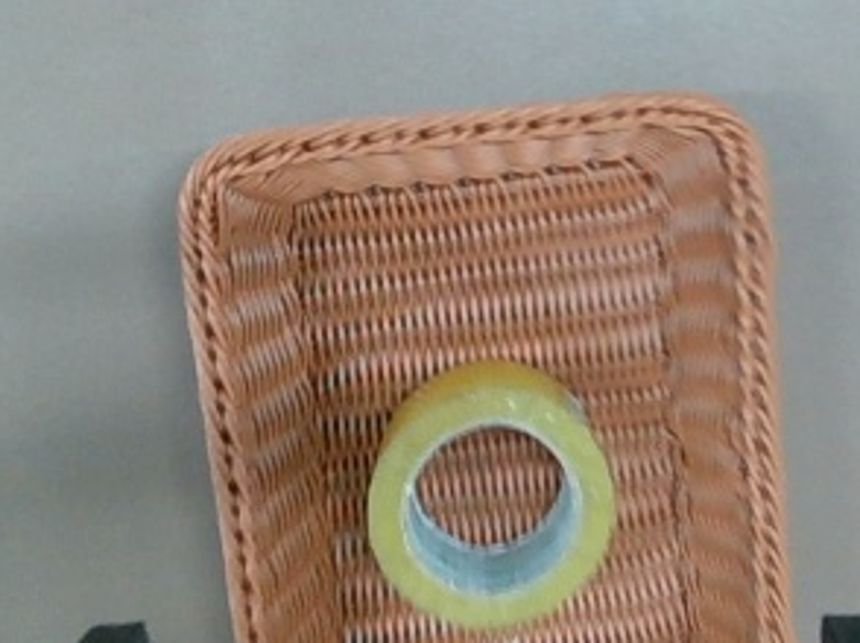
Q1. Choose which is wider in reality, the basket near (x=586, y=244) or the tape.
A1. The basket

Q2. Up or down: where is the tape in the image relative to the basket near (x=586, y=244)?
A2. Down

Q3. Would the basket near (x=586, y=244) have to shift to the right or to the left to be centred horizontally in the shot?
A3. Left

